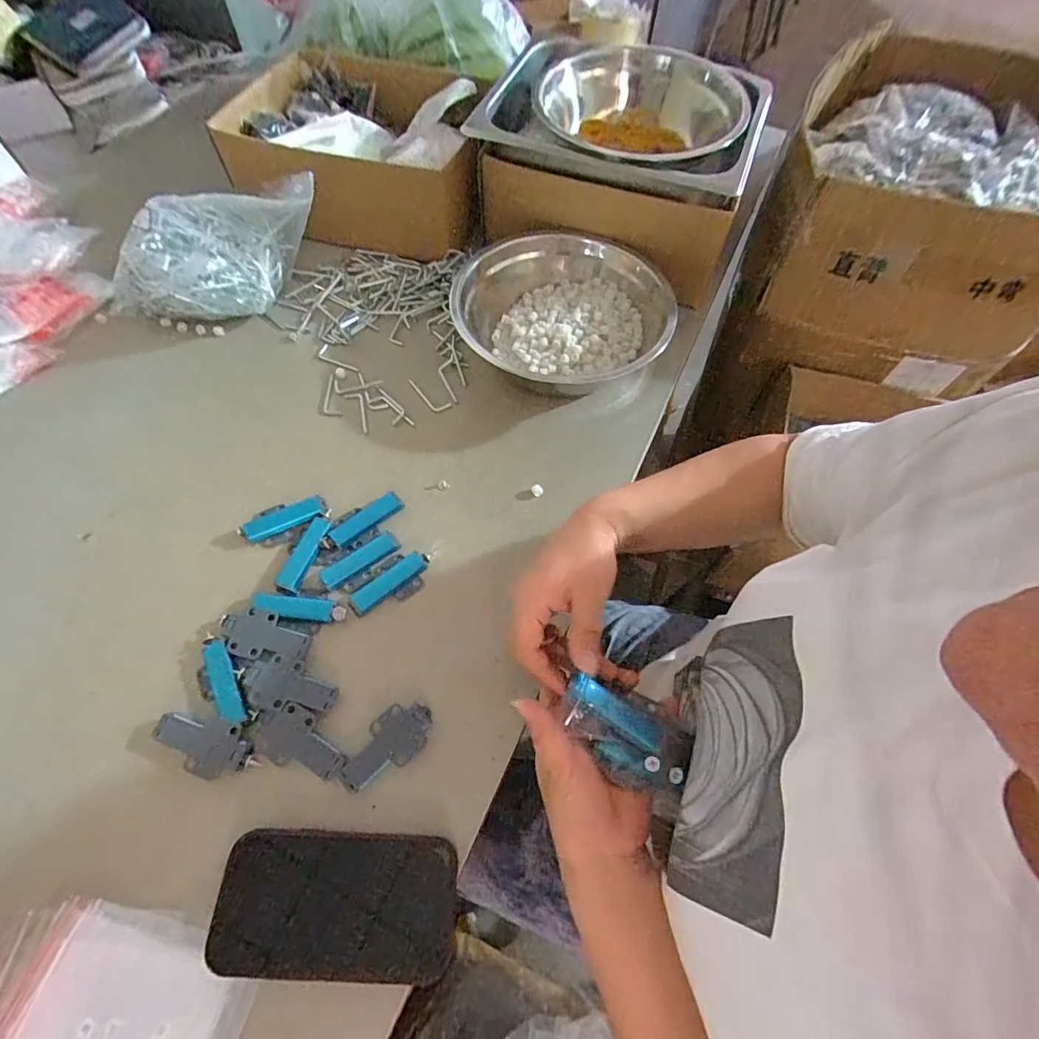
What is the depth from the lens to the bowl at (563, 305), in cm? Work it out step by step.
Opposite edges: (450, 314), (678, 314)
True size parallel to the image plane ≈ 27.5 cm
Size in the image = 678 − 450 = 228 px
Focal length ≈ 490 px
Distance from the camera = focal length × true size / size in the image = 490 × 27.5 / 228 = 59.1 cm
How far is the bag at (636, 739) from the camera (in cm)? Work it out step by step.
Opposite edges: (563, 706), (688, 768)
True size parallel to the image plane ≈ 10.0 cm
Size in the image = √((688 − 563)² + (768 − 706)²) = 140 px
Distance from the camera = focal length × true size / size in the image = 490 × 10.0 / 140 = 35.0 cm
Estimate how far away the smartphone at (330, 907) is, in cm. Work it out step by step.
Opposite edges: (215, 902), (457, 913)
True size parallel to the image plane ≈ 17.0 cm
Size in the image = √((457 − 215)² + (913 − 902)²) = 242 px
Distance from the camera = focal length × true size / size in the image = 490 × 17.0 / 242 = 34.4 cm
